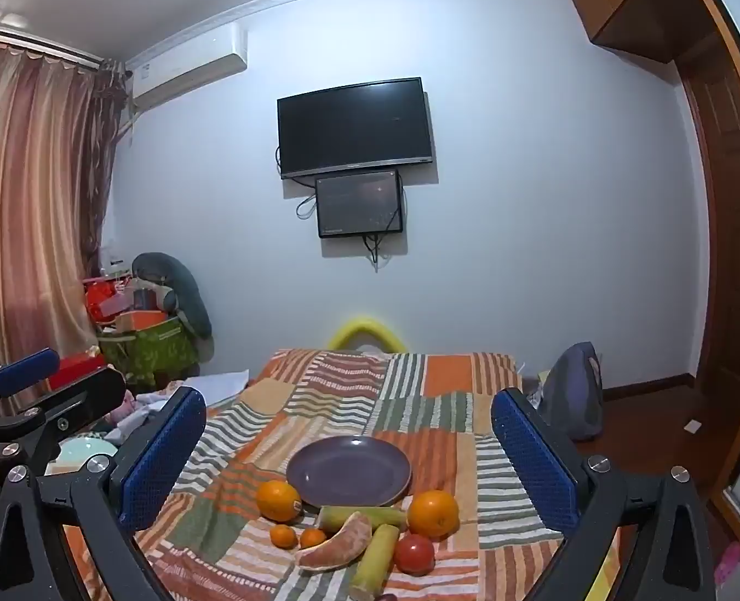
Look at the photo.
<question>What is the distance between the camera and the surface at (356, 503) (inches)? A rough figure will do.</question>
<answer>16 inches.</answer>
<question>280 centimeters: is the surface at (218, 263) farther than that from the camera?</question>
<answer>No.</answer>
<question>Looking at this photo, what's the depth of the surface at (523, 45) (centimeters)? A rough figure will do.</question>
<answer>126 centimeters.</answer>
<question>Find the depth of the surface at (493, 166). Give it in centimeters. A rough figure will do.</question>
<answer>143 centimeters.</answer>
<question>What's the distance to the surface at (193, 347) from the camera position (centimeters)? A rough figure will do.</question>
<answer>178 centimeters.</answer>
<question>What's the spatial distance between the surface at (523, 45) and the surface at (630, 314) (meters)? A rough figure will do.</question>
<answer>1.52 meters.</answer>
